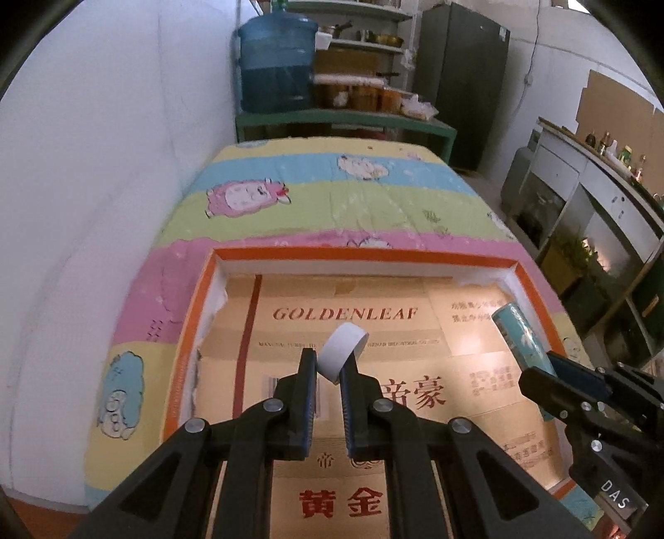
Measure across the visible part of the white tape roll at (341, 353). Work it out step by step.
Real size ≈ 2.8 cm
Edge pixels: (322, 375), (359, 327)
Apparent size = sqrt((359 - 322)^2 + (375 - 327)^2) = 61 px
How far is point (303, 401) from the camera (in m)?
0.08
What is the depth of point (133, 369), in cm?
15.1
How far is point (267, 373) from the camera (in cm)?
15.6
